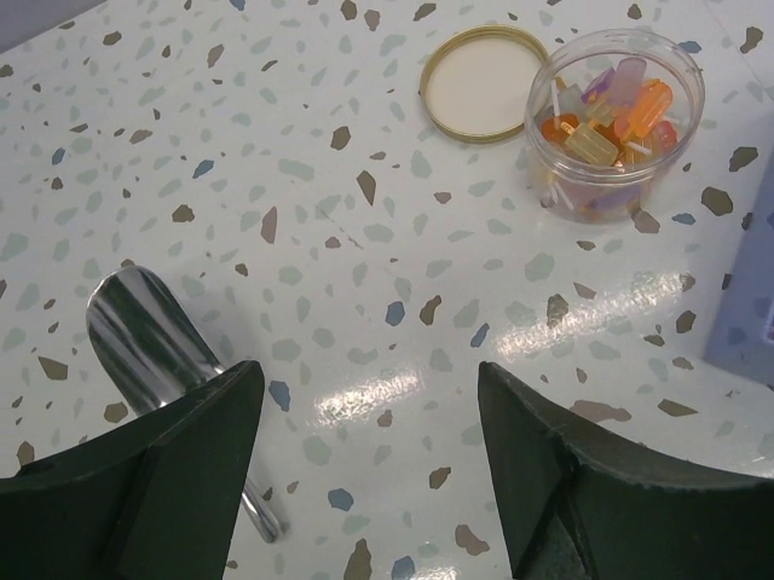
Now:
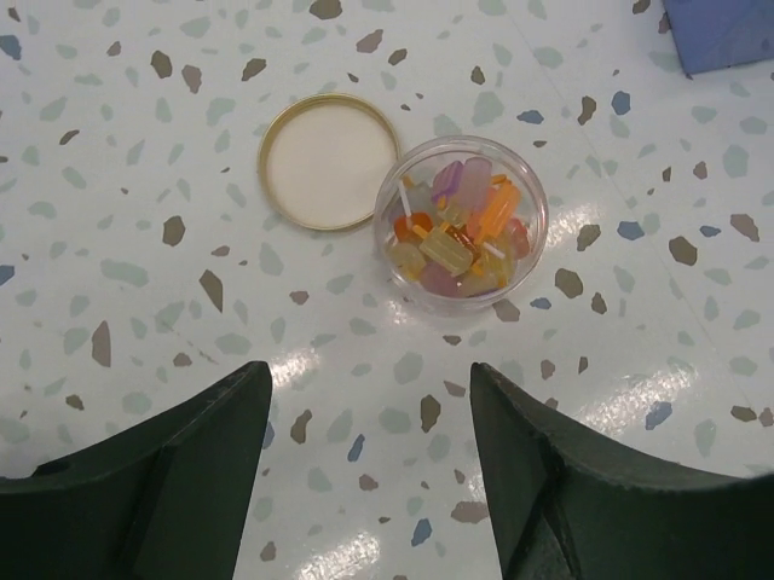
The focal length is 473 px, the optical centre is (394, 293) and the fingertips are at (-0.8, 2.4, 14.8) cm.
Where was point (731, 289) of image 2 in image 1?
out of view
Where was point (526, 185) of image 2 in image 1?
[684, 84]
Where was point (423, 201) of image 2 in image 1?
[573, 101]
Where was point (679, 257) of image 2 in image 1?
out of view
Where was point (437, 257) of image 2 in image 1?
[581, 151]
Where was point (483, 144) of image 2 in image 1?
[641, 38]
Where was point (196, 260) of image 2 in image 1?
[356, 162]
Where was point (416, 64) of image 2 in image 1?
[574, 4]
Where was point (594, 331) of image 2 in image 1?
[743, 249]
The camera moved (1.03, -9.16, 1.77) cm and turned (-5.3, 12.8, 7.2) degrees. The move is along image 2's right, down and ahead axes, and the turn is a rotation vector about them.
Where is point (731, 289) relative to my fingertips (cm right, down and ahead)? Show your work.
Match in image 1: out of view, so can't triangulate
Depth: about 27.2 cm
Right of the camera: about 19.6 cm
Down from the camera: about -0.3 cm
From the fingertips = (right, down, depth) - fingertips = (19.6, -0.3, 27.2) - (-0.8, 2.4, 14.8) = (20.4, -2.7, 12.4) cm
Between the fingers? no
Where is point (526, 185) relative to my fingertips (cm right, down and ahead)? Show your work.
Match in image 1: (684, 84)
Lens distortion: small
Corrected for the turn = (684, 84) rotated by (5.3, -12.8, -7.2) degrees = (536, 26)
Disparity in y = 26 - 185 = -159 px
Pixels from centre = 26 - 293 = -267 px
Depth = (focal length * move down - pixels from centre * move ahead) / disparity = (473 * (-9.16) - (-267) * 1.77) / (-159) = (-4332.68 - (-472.59)) / (-159) = -3860.09 / (-159) = 24.3 cm
Right of the camera = (x - centre x) * depth / focal length = (526 - 394) * 24.3 / 473 = 6.8 cm
Down from the camera = (y - centre y) * depth / focal length = (185 - 293) * 24.3 / 473 = -5.5 cm
From the fingertips = (right, down, depth) - fingertips = (6.8, -5.5, 24.3) - (-0.8, 2.4, 14.8) = (7.6, -7.9, 9.5) cm
Between the fingers? no
